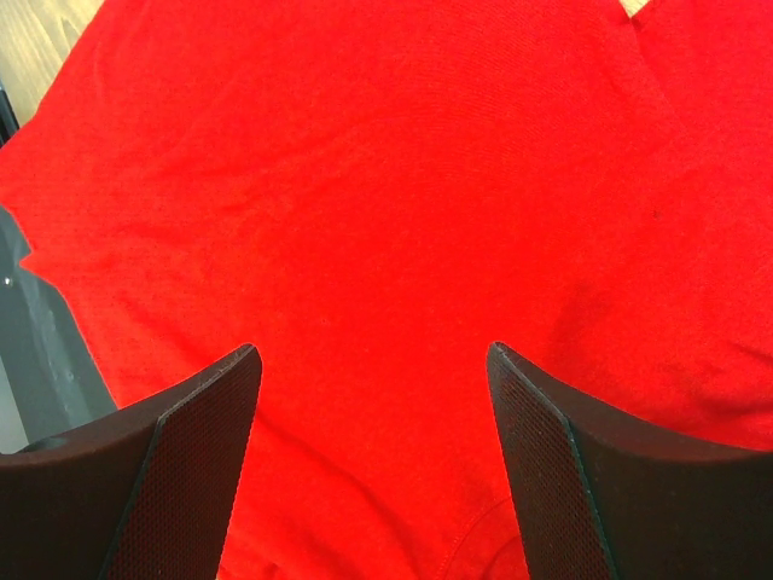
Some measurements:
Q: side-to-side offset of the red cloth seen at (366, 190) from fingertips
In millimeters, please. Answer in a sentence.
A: The side offset from the fingertips to the red cloth seen at (366, 190) works out to 7 mm to the left.
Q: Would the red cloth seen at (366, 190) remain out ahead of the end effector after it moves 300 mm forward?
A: no
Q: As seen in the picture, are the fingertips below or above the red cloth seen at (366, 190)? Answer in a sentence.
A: The fingertips appear below the red cloth seen at (366, 190) in the picture.
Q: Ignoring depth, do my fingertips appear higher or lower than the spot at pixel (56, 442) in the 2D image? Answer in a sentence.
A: In the 2D image, the fingertips appear higher than the spot at pixel (56, 442).
